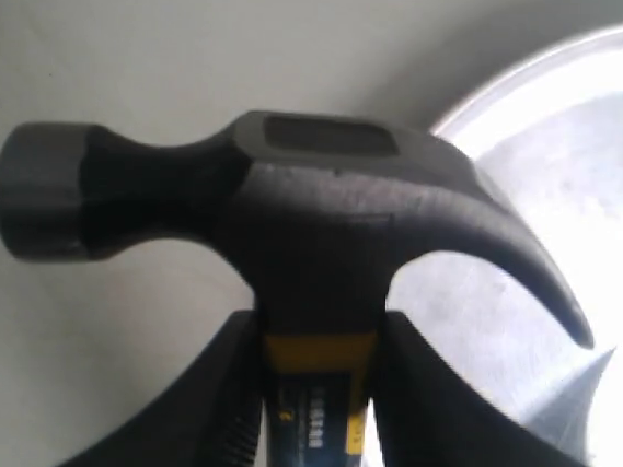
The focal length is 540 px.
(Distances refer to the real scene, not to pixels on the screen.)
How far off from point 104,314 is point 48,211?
0.137m

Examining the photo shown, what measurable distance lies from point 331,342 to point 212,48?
125 millimetres

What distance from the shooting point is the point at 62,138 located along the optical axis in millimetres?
81

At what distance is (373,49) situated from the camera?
0.619 ft

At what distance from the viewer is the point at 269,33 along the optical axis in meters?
0.183

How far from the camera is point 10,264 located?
195mm

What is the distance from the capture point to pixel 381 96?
193mm

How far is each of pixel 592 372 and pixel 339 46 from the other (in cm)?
16.9

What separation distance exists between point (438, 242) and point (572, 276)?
0.155 m

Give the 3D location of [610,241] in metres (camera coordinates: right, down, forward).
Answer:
(0.118, 0.003, 0.214)

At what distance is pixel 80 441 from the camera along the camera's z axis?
214 mm

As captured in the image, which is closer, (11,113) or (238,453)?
(238,453)

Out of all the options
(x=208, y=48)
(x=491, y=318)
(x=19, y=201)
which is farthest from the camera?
(x=491, y=318)

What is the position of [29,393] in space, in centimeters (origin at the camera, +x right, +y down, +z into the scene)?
(-10.5, 5.9, 20.7)

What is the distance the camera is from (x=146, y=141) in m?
0.189

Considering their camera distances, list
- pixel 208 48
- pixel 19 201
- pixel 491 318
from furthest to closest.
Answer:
pixel 491 318
pixel 208 48
pixel 19 201

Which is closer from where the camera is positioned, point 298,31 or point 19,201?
point 19,201

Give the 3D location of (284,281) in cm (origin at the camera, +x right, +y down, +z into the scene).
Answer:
(-0.4, 0.8, 8.7)

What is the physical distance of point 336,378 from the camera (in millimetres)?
101

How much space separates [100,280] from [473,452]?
0.539 ft

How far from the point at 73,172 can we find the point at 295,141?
3.3 centimetres

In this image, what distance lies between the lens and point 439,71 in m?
0.193

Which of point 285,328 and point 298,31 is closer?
point 285,328
